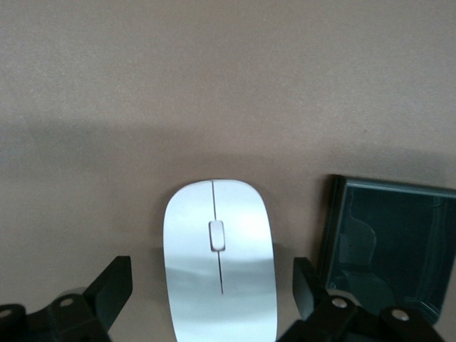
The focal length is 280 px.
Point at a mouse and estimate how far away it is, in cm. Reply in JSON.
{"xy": [219, 253], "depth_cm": 14.5}
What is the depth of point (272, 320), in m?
0.148
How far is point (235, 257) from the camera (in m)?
0.145
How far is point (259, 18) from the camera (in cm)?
14.4
